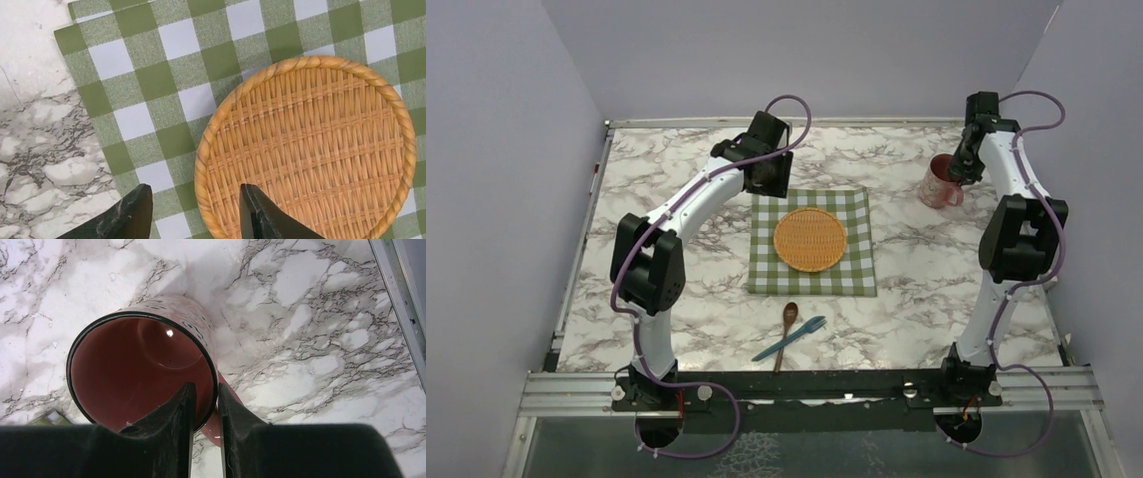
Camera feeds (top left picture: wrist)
Prompt: The plate @ x=311, y=153, left of the hand or right of it?
(1) left
(2) right
Response: 2

Prompt: How much reach is still needed along the approach axis to get level with the plate @ x=311, y=153?
(1) 133 mm
(2) 91 mm
Response: 2

Prompt: What advance is still needed to bring the fingertips level with the cloth @ x=146, y=83?
(1) 59 mm
(2) 15 mm
(3) 30 mm
(4) 117 mm
Response: 4

Prompt: Hey, is the hand aimed at the cloth @ x=146, y=83 to within about 30 mm?
(1) Yes
(2) No
Response: 2

